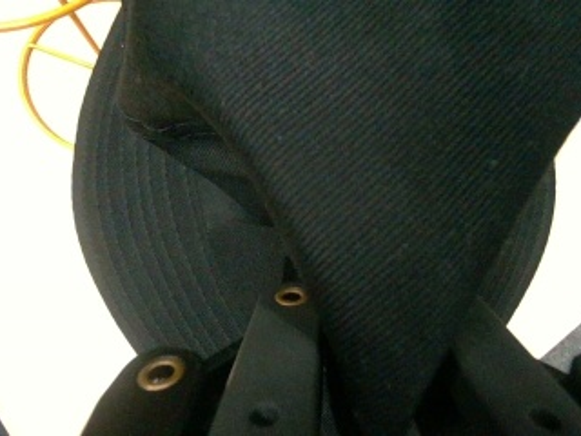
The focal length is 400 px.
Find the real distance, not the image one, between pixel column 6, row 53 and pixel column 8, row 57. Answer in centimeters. A straight line from pixel column 6, row 53 to pixel column 8, row 57 would be 0.4 cm long.
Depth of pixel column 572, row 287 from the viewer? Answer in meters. Pixel column 572, row 287 is at a depth of 0.384 m.
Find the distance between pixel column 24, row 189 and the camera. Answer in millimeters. In camera coordinates, pixel column 24, row 189 has a depth of 353 mm.
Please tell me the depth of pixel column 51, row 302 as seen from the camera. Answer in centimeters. The estimated depth of pixel column 51, row 302 from the camera is 34.1 cm.
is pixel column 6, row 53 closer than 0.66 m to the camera Yes
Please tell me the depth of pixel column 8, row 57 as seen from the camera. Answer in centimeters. From the viewpoint of this photo, pixel column 8, row 57 is 36.8 cm away.
